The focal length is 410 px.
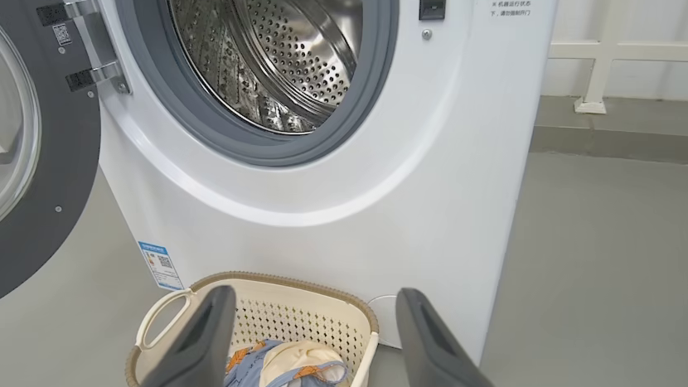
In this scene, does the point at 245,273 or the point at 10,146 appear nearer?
the point at 10,146

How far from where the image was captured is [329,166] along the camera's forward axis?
0.471 meters

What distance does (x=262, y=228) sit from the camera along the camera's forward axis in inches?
21.14

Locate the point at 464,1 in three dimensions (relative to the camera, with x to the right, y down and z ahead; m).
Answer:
(0.093, -0.149, 0.340)

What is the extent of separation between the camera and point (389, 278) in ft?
1.644

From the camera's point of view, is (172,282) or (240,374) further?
(172,282)

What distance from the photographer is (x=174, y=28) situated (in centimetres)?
51.9

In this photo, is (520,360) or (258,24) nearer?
(520,360)

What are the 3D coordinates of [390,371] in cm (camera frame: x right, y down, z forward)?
(6.5, 24.7, 55.2)

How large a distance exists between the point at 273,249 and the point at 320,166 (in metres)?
0.149

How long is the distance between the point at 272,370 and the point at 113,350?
33.3 centimetres

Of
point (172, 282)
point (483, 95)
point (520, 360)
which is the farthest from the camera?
point (172, 282)

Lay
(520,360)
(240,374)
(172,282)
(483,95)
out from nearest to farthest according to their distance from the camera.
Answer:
(483,95)
(240,374)
(520,360)
(172,282)

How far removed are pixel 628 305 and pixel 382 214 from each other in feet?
1.476

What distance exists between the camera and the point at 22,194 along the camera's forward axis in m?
0.417

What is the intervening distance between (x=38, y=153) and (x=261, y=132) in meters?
0.260

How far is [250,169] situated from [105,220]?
67.9 cm

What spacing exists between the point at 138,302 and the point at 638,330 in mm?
806

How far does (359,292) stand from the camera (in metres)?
0.534

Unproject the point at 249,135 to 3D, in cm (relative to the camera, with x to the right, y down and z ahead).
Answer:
(-12.0, -7.4, 51.9)

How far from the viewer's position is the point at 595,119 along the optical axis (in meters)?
1.008

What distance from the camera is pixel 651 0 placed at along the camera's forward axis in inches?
38.05

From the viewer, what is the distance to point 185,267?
0.649 m
